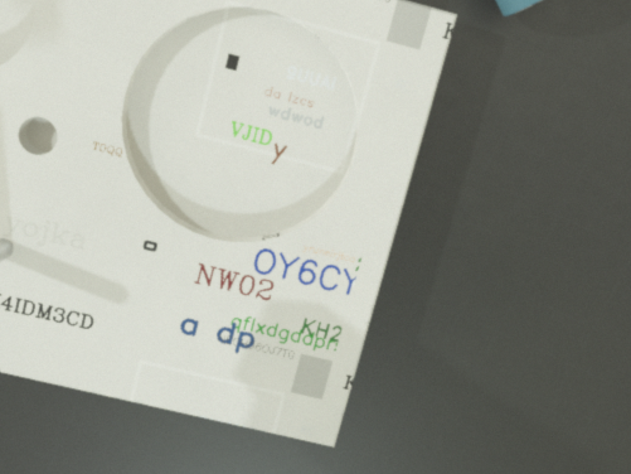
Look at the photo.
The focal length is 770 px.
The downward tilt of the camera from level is 77 deg.
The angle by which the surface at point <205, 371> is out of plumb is 90 deg.
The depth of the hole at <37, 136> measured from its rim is 0.2 inches.
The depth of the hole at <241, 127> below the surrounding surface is 0.2 inches.
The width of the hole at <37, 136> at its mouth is 0.3 inches.
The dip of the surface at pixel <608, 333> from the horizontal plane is 0 deg.
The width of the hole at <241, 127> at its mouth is 2.0 inches.
